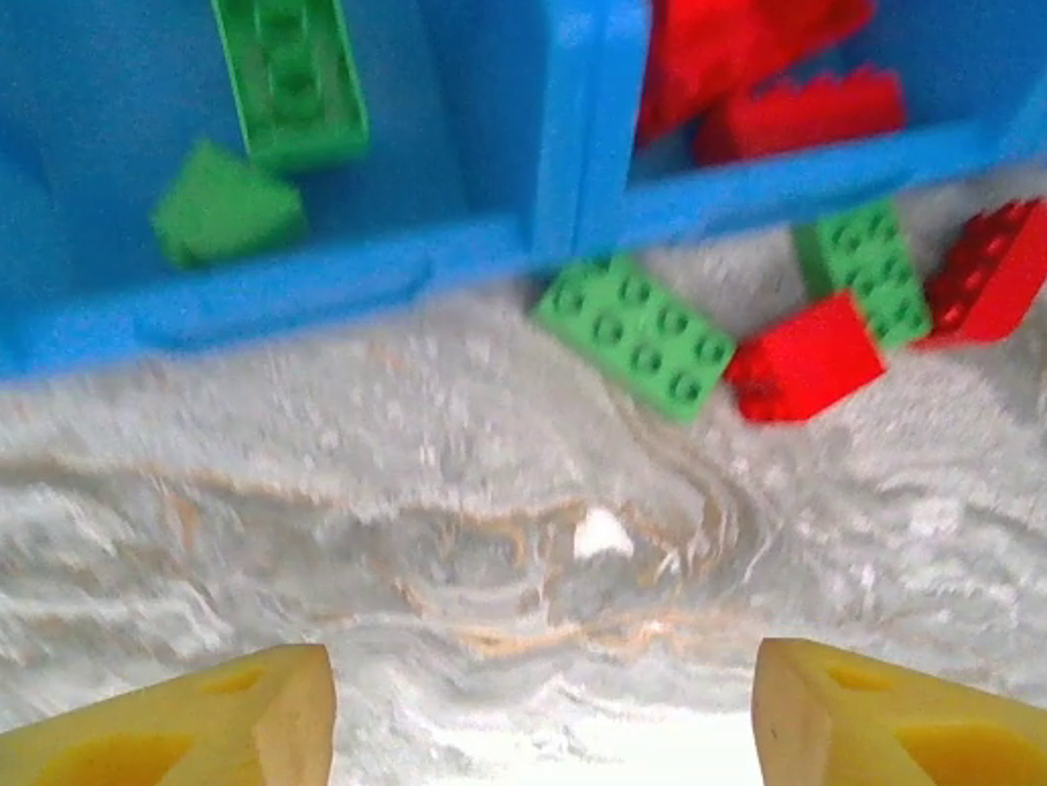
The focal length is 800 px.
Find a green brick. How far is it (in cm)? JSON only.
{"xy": [301, 102], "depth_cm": 20.3}
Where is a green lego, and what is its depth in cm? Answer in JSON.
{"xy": [607, 309], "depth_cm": 25.9}
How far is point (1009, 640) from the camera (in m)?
0.30
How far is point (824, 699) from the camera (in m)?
0.07
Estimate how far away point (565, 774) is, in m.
0.27
